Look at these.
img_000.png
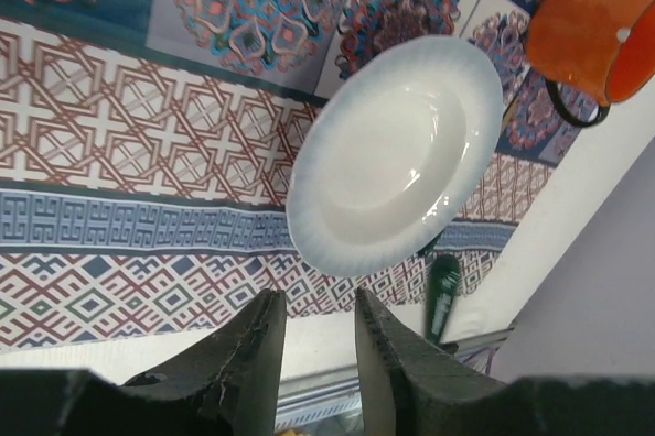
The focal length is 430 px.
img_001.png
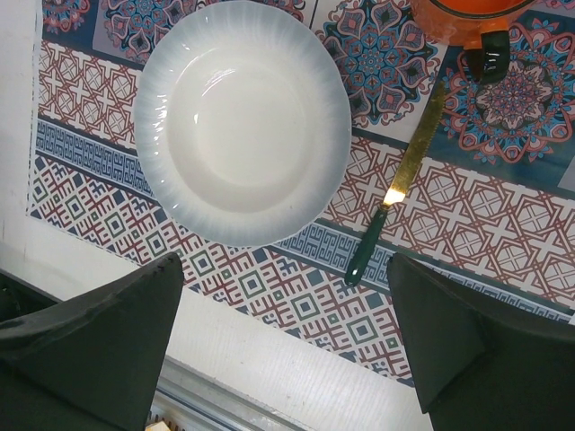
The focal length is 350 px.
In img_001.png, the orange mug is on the right.
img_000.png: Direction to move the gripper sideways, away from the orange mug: left.
